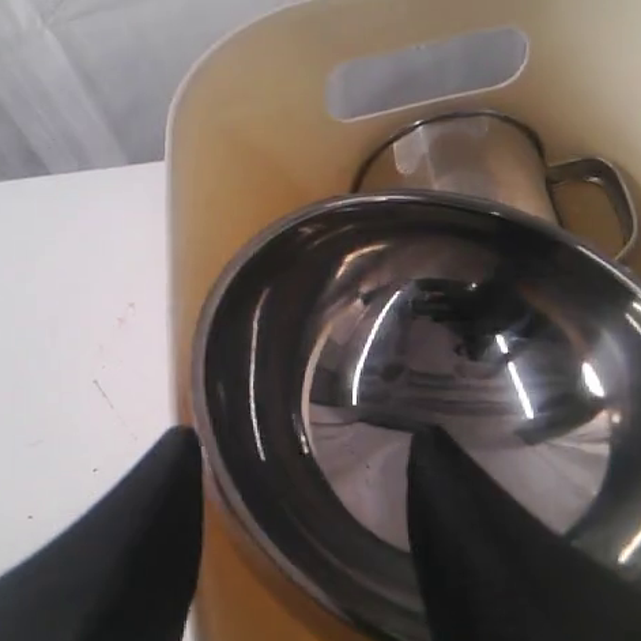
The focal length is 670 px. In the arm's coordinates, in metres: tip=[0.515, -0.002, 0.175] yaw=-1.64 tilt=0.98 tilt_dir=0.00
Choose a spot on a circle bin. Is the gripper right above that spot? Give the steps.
Circle bin: pixel (626, 82)
Going straight down, the gripper lands at: (350, 638)
Offset right in the image ≈ 0.112 m
Offset up in the image ≈ 0.159 m
Image right, in the arm's axes = (cos(yaw), sin(yaw)) = (cos(-1.64), sin(-1.64)) = (-0.069, -0.998)
Image up, in the arm's axes = (-sin(yaw), cos(yaw)) = (0.998, -0.069)
Move = offset right × image right + offset up × image up = 0.112 × (-0.069, -0.998) + 0.159 × (0.998, -0.069) = (0.151, -0.123) m
New position = tip + move = (0.515, -0.002) + (0.151, -0.123) = (0.666, -0.125) m
Distance to move = √(0.151² + (-0.123)²) = 0.195 m
Lined up (within 0.02 m)? 0.195 ≥ 0.02, so no
